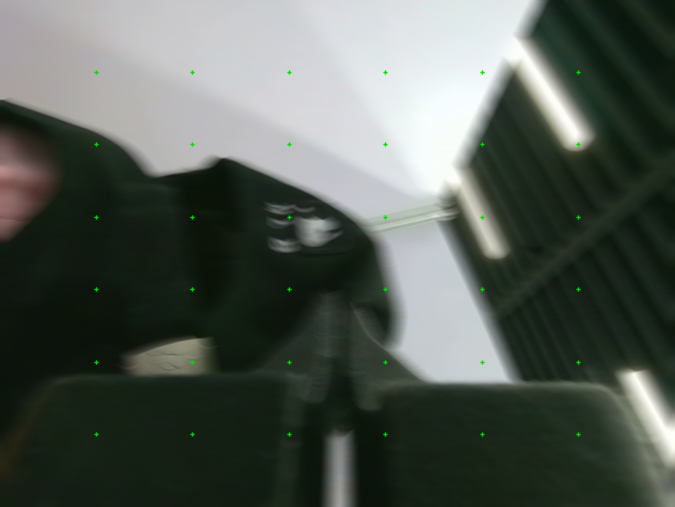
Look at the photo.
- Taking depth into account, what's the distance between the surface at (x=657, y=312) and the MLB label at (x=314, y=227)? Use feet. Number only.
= 7.1
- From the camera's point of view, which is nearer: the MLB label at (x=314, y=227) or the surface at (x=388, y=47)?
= MLB label at (x=314, y=227)
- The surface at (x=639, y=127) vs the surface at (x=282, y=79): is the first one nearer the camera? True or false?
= False
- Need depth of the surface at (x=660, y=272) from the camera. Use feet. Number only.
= 5.6
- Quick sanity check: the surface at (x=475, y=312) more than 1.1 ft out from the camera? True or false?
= True
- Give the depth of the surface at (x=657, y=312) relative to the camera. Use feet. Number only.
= 5.9
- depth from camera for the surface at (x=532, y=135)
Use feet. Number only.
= 7.3
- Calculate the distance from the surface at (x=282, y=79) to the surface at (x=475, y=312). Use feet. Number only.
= 1.9
